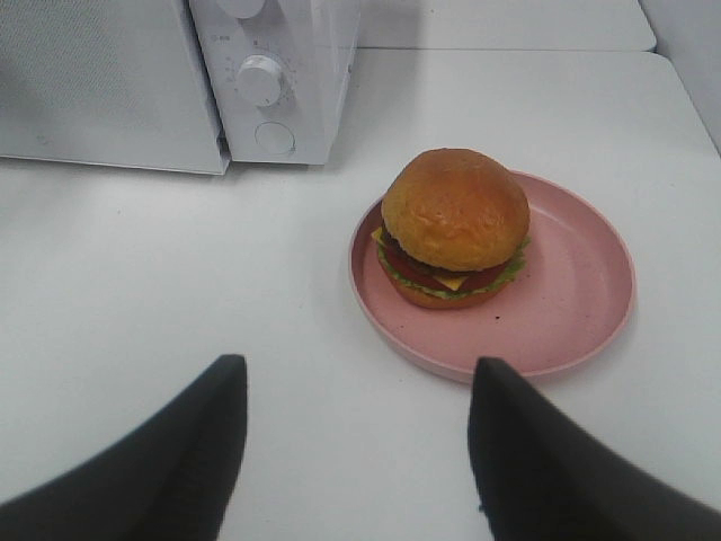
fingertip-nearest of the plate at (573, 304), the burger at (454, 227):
The burger.
